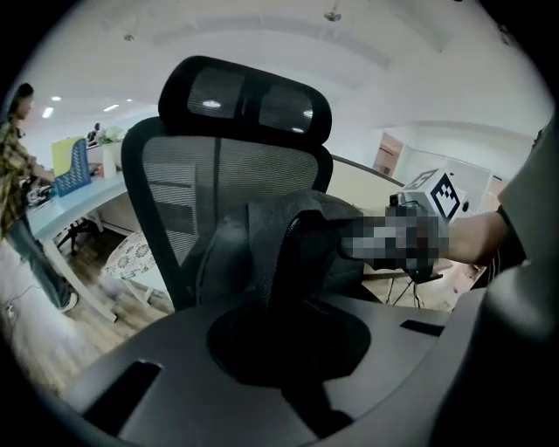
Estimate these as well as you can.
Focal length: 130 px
Prompt: Tell me the distance from the viewpoint to pixel (x=171, y=235).
Response: 24.9 centimeters from the camera.

Prompt: Please compare pixel (x=374, y=184) and pixel (x=259, y=165) and say which is nearer to the camera.
Response: It's pixel (x=259, y=165).

Prompt: Please report the distance between the lens and pixel (x=183, y=235).
Response: Maybe 26.8 centimeters.

Prompt: Compare the depth of pixel (x=261, y=194) and pixel (x=227, y=113); which is closer to the camera?
Response: Closer: pixel (x=227, y=113)

Prompt: Could you tell me how far apart pixel (x=259, y=165) and pixel (x=171, y=235) really are?
Response: 27.1 centimeters

Prompt: Give me the depth of pixel (x=162, y=269).
Response: Maybe 23.2 centimeters.

Prompt: distance from pixel (x=183, y=235) to pixel (x=227, y=113)?
Response: That's roughly 28.4 centimeters.

